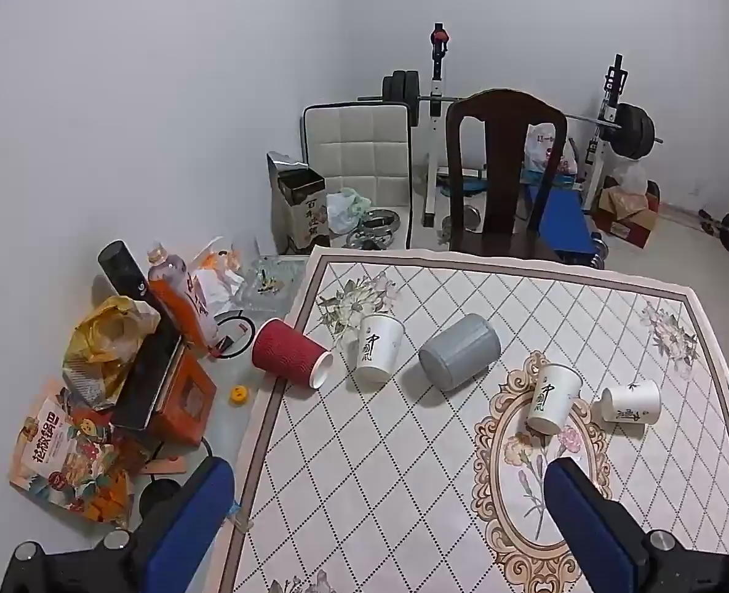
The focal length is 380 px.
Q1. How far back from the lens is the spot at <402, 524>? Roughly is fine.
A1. 17 inches

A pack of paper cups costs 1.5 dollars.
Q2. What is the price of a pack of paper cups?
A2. 1.5 dollars

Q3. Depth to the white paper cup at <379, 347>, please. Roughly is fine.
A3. 22 inches

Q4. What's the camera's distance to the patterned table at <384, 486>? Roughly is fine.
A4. 18 inches

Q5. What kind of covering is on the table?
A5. It is a pale tablecloth with a diamond pattern, flowers and a brown border.

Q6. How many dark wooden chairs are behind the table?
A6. Just one

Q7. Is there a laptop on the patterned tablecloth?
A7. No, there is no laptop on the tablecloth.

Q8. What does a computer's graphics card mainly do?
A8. It mainly produces the images that are shown on the screen.

